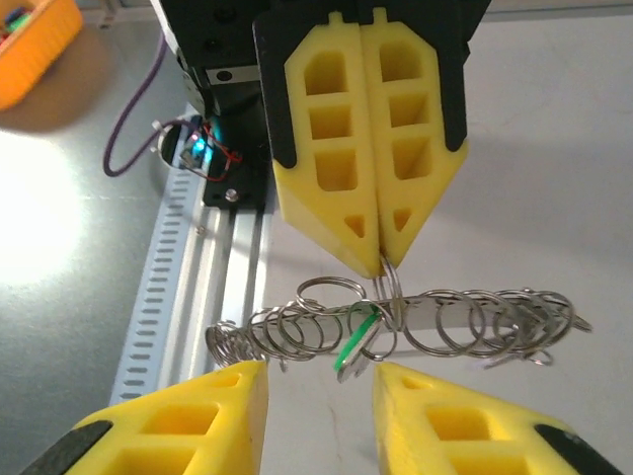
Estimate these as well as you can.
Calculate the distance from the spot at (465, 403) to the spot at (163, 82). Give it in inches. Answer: Estimated: 22.8 in.
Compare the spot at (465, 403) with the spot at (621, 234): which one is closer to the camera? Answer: The spot at (465, 403) is nearer the lens.
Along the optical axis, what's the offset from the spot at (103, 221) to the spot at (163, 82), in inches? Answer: 4.2 in farther.
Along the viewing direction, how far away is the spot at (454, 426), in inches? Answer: Looks like 2.9 in.
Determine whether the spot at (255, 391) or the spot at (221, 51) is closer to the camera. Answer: I'd say the spot at (255, 391).
